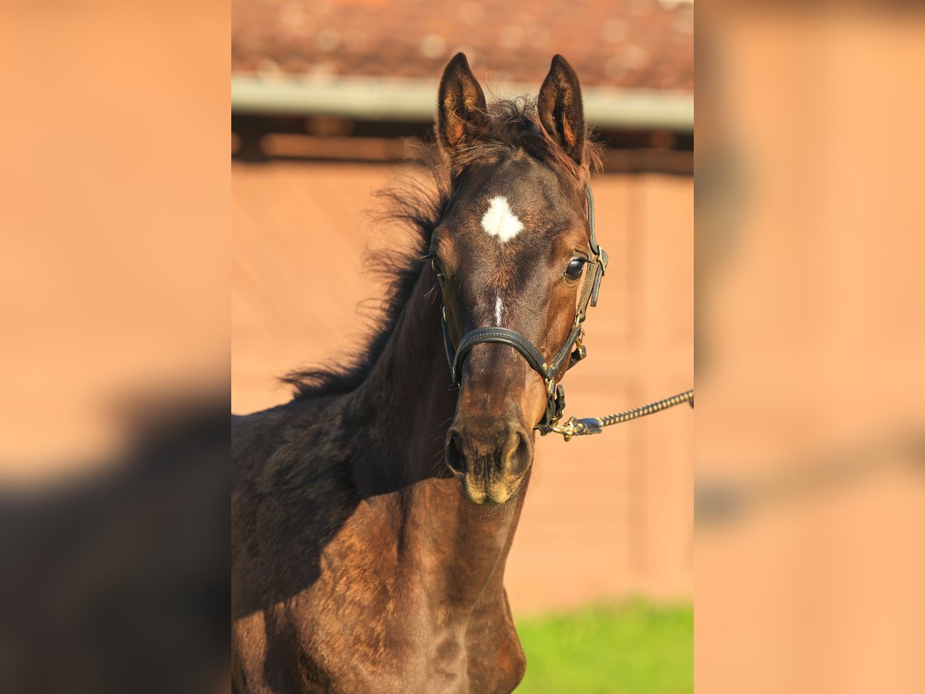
### I'd like the distance from the camera to the lead rope at <618, 416>. Answer in cm. Leave out the unit.
187

